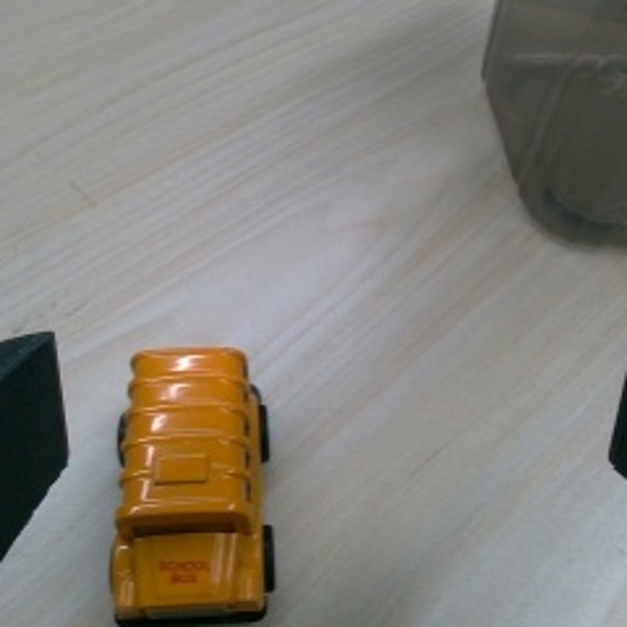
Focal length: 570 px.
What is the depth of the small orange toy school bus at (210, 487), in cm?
14.0
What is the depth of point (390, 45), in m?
0.288
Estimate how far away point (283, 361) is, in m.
0.187
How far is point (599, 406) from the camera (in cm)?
18.0
